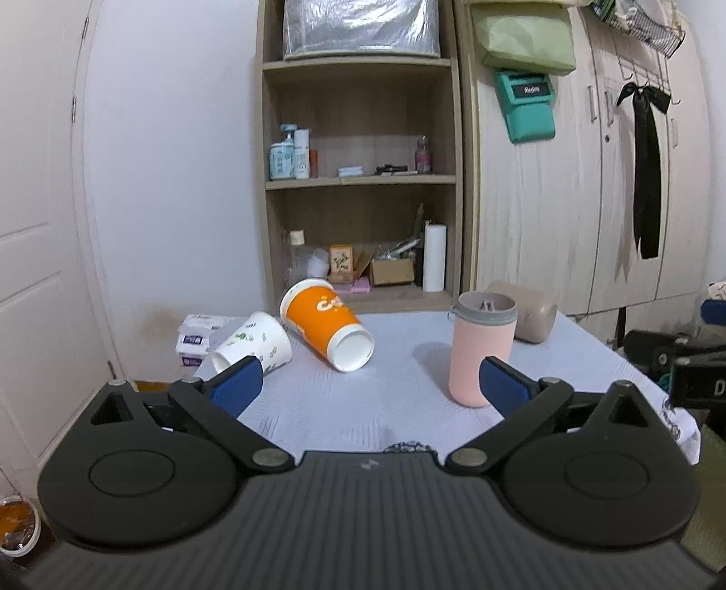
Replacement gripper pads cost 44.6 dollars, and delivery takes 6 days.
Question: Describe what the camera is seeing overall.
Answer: A dark robot gripper with blue pads faces a table with a pale covering, where several cups and tumblers stand or lie on their sides. Behind it is a wooden shelf unit holding bottles, boxes and other small items. Pale wooden cabinets with things hung on them are on the right, and a white door is on the left.

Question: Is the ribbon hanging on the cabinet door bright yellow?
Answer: No, it's black.

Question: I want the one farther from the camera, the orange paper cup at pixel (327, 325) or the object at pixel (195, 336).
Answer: The object at pixel (195, 336).

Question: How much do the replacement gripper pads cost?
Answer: The replacement gripper pads cost 44.6 dollars.

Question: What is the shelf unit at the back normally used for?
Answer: It is used for storing and displaying household items.

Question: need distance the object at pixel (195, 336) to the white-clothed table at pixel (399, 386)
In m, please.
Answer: Roughly 0.790 meters.

